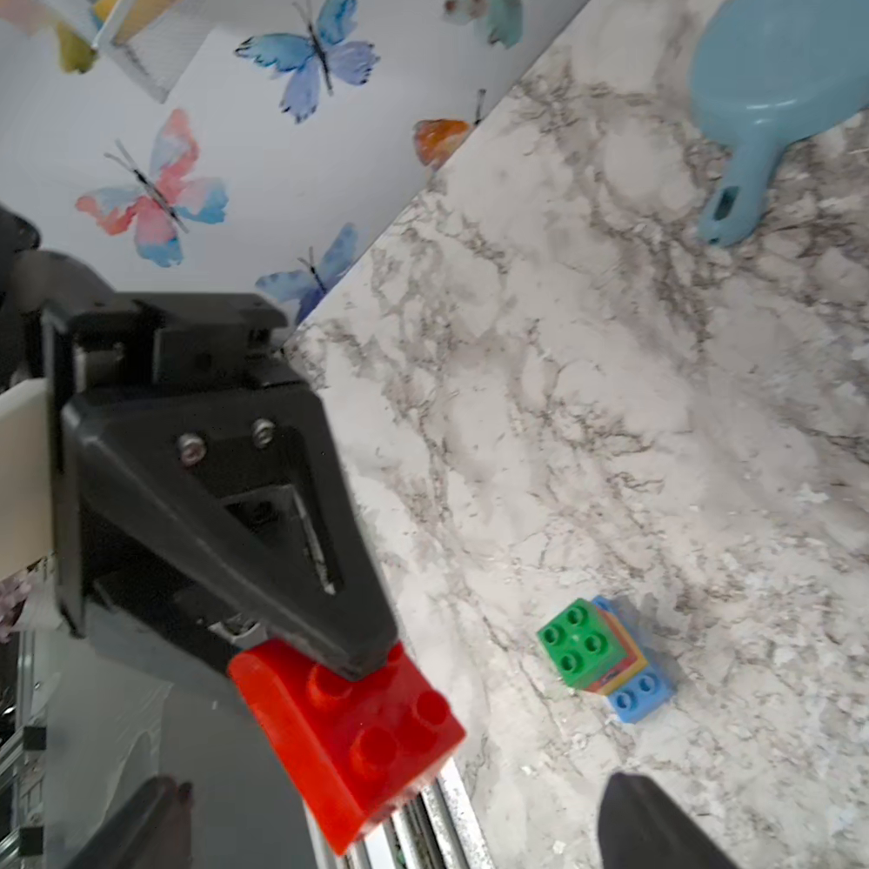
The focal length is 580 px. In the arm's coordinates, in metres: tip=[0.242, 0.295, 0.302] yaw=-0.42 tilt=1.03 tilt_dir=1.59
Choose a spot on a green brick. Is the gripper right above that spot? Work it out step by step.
Green brick: pixel (580, 644)
Where the gripper would land: (701, 788)
Error right in the picture ≈ -0.033 m
Error up in the picture ≈ 0.063 m
Picture right, in the arm's axes = (cos(yaw), sin(yaw)) = (cos(-0.42), sin(-0.42)) = (0.913, -0.408)
Picture up, in the arm's axes = (-sin(yaw), cos(yaw)) = (0.408, 0.913)
Move = error right × picture right + error up × picture up = -0.033 × (0.913, -0.408) + 0.063 × (0.408, 0.913) = (-0.004, 0.071) m
Target = tip + move = (0.242, 0.295) + (-0.004, 0.071) = (0.238, 0.366) m
Distance to move = √((-0.004)² + 0.071²) = 0.071 m
Lined up (within 0.02 m)? 0.071 ≥ 0.02, so no
